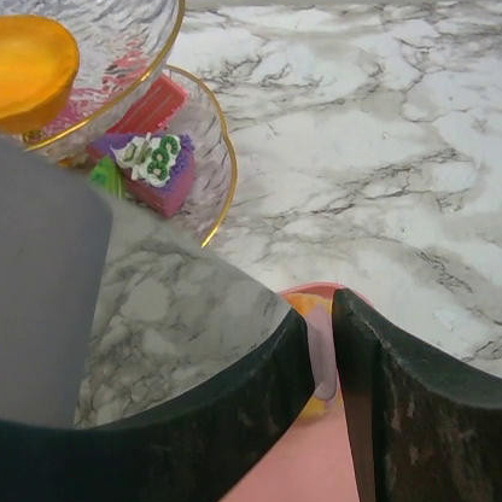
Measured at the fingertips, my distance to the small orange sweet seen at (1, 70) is 6 inches.
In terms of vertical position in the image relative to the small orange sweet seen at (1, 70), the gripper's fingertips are further down.
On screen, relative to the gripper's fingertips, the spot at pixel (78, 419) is lower.
